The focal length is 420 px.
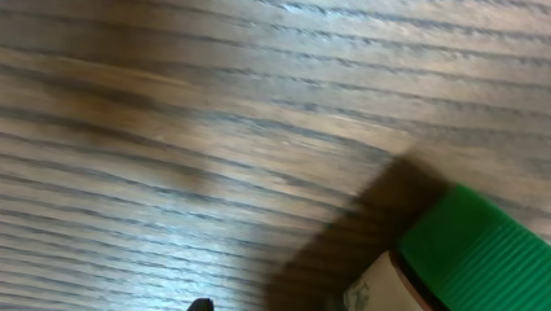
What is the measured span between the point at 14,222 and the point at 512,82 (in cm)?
13.9

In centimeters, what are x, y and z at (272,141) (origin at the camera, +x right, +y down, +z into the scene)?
(-0.1, -0.3, 11.1)

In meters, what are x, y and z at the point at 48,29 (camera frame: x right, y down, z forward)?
(-0.051, -0.028, 0.092)

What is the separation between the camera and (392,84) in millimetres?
112

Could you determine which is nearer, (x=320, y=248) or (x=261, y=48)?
(x=261, y=48)

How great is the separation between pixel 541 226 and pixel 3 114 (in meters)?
0.160

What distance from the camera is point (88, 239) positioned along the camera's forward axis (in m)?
0.111

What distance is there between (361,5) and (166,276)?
90 millimetres

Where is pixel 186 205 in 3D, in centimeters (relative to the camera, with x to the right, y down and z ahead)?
(-2.4, 1.4, 11.3)

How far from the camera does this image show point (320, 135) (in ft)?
0.370

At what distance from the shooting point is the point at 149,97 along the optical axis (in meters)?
0.101

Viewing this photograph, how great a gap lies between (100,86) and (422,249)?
0.087m

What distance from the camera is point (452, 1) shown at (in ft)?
0.350

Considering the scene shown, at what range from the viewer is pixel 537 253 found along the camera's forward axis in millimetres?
89

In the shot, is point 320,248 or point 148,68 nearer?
point 148,68

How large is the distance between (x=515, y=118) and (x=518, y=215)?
3.3 cm

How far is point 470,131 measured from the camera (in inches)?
4.76

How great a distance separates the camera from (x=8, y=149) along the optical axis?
0.099 metres

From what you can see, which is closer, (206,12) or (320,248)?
(206,12)

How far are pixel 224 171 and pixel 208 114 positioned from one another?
0.016 metres

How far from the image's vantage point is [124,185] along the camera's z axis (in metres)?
0.108
